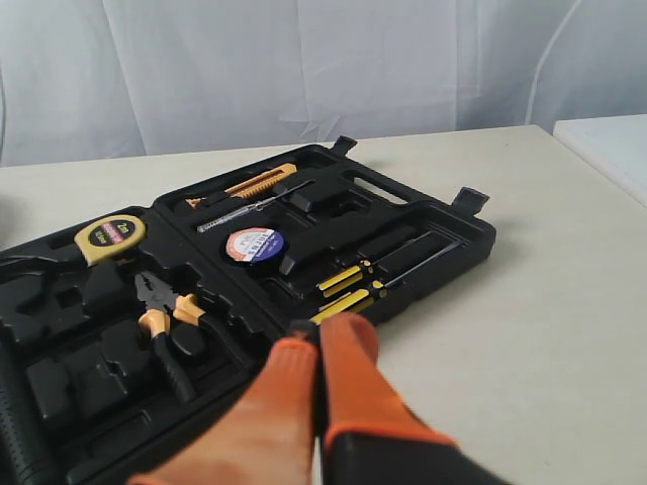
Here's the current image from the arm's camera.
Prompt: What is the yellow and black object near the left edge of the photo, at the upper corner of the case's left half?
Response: It is a tape measure.

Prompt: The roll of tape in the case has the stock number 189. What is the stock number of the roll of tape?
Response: It is 189.

Prompt: Which sits in front relative to the camera, the point at [301, 427] or the open case seen at [233, 294]?
Response: point at [301, 427]

Prompt: Distance from the point at [141, 467] to the point at [28, 409], in centimeters? Number only.
Response: 8.2

Prompt: What's the distance from my viewpoint to the point at [507, 425], in centimeters? Number only.
Response: 30.9

Prompt: Length of the straight line joining the open case seen at [233, 294] and the point at [507, 425], in centimeters? Number only.
Response: 21.2

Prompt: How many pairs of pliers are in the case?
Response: There is one pair of pliers.

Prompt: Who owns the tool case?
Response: The photo can't show that.

